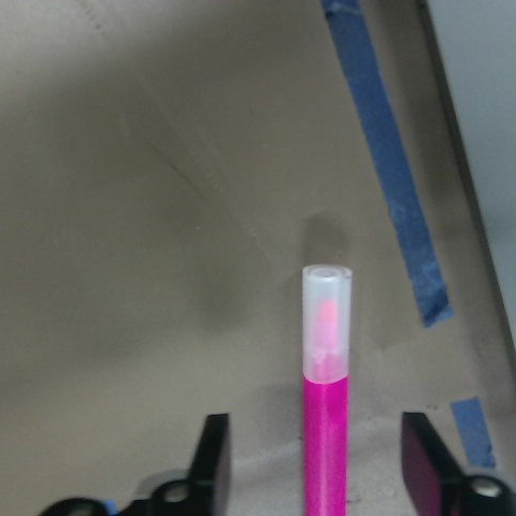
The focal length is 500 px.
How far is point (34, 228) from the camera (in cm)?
16.5
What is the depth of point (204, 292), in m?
0.169
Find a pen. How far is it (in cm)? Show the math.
Pixel: (327, 284)
Opposite edges: (303, 390), (347, 390)
Size in the image = 347 - 303 = 44 px
Physical size ~ 1.5 cm
Distance = focal length * physical size / size in the image = 500 * 1.5 / 44 = 17.0 cm
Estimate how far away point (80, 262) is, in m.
0.168
